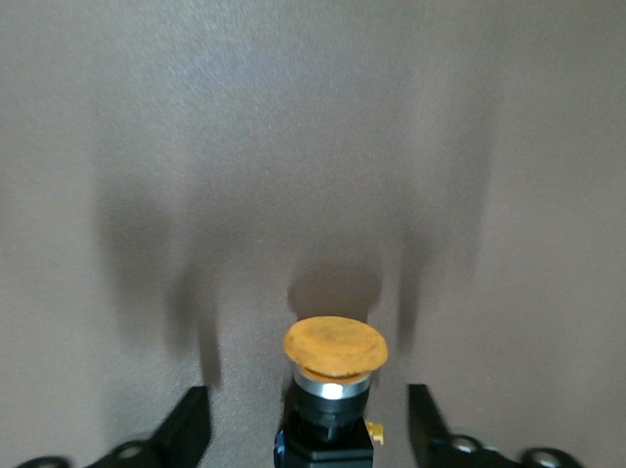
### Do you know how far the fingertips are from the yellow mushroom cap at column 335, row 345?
0.04 metres

